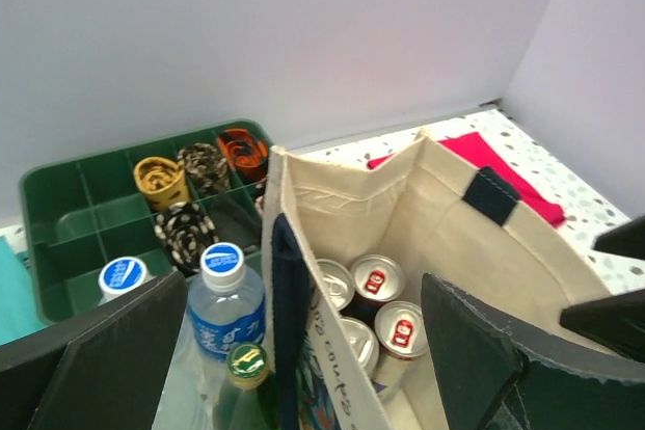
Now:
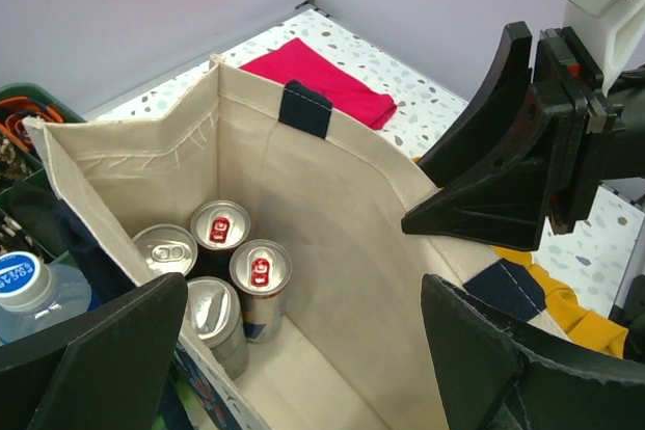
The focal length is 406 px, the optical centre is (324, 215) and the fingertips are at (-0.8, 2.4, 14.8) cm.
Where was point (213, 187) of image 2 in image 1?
[377, 242]
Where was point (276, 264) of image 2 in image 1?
[418, 331]
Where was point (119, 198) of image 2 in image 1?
[308, 227]
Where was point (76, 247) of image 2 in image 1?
[281, 254]
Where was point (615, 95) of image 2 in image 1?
out of view
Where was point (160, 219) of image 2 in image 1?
[330, 255]
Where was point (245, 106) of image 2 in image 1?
[435, 178]
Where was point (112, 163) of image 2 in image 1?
[317, 196]
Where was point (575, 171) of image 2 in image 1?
out of view
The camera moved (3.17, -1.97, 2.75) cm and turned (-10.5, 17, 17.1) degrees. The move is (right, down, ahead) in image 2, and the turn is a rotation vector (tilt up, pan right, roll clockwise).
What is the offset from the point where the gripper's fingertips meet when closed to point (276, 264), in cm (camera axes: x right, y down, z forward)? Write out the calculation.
In image 1: (418, 331)
Lens distortion: small
Corrected for the turn = (418, 331) rotated by (10.5, -17, -17.1) degrees = (314, 239)
Disparity in x = 314 - 276 = 38 px
Pixels from centre = 314 - 324 = -10 px
Depth = (focal length × move right - pixels from centre × move ahead) / disparity = (406 × 3.17 - (-10) × 2.75) / 38 = (1287.02 - (-27.5)) / 38 = 1314.52 / 38 = 34.6 cm
Right of the camera = (x - centre x) × depth / focal length = (276 - 324) × 34.6 / 406 = -4.1 cm
Down from the camera = (y - centre y) × depth / focal length = (264 - 215) × 34.6 / 406 = 4.2 cm
From the fingertips = (right, down, depth) - fingertips = (-4.1, 4.2, 34.6) - (-0.8, 2.4, 14.8) = (-3.3, 1.8, 19.8) cm
Is that point where the fingertips would close? no
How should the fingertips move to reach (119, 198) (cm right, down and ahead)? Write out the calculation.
In image 1: (308, 227)
Lens distortion: small
Corrected for the turn = (308, 227) rotated by (10.5, -17, -17.1) degrees = (176, 175)
Disparity in x = 176 - 119 = 57 px
Pixels from centre = 176 - 324 = -148 px
Depth = (focal length × move right - pixels from centre × move ahead) / disparity = (406 × 3.17 - (-148) × 2.75) / 57 = (1287.02 - (-407)) / 57 = 1694.02 / 57 = 29.7 cm
Right of the camera = (x - centre x) × depth / focal length = (119 - 324) × 29.7 / 406 = -15.0 cm
Down from the camera = (y - centre y) × depth / focal length = (198 - 215) × 29.7 / 406 = -1.2 cm
From the fingertips = (right, down, depth) - fingertips = (-15.0, -1.2, 29.7) - (-0.8, 2.4, 14.8) = (-14.2, -3.6, 14.9) cm
Is that point where the fingertips would close? no
